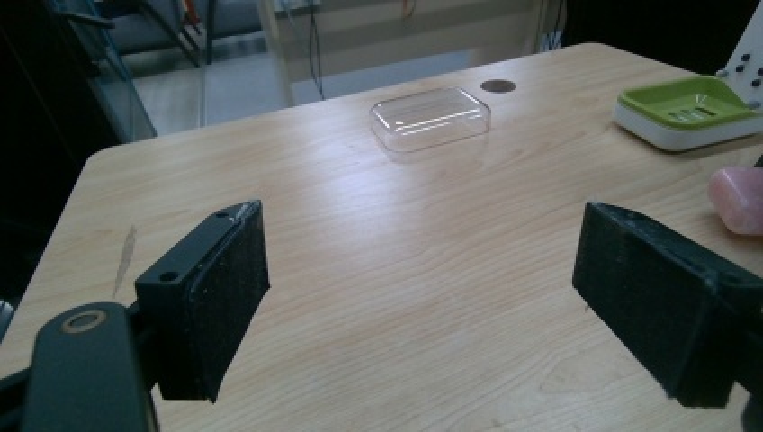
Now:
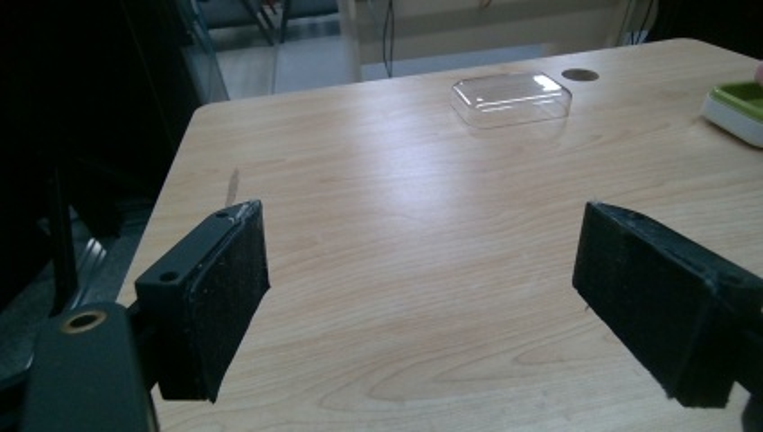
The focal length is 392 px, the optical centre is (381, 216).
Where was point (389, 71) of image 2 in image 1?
[319, 87]
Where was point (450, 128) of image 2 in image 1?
[371, 155]
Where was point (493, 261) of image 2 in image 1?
[420, 310]
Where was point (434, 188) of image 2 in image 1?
[355, 227]
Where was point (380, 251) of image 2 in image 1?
[296, 312]
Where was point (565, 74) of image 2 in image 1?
[485, 86]
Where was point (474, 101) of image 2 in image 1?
[393, 124]
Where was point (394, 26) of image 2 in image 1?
[319, 41]
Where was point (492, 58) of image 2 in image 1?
[421, 67]
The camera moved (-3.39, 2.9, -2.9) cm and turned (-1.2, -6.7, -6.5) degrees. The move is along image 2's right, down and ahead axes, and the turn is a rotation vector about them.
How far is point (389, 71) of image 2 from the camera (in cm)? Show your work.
In image 1: (319, 87)
Lens distortion: small
Without the rotation = (319, 87) rotated by (1.2, 6.7, 6.5) degrees = (380, 76)
Parallax in x = 380 − 389 = -9 px, too small to triangulate
Estimated depth ≈ 168.5 cm
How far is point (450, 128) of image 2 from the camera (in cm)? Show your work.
In image 1: (371, 155)
Lens distortion: small
Without the rotation = (371, 155) rotated by (1.2, 6.7, 6.5) degrees = (424, 148)
Parallax in x = 424 − 450 = -26 px
Pixels from centre = 424 − 381 = 43 px
Depth = (focal length × move right − pixels from centre × move ahead) ÷ parallax = (392 × (-3.39) − 43 × (-2.9)) ÷ (-26) = (-1328.88 − (-124.7)) ÷ (-26) = -1204.18 ÷ (-26) = 46.3 cm
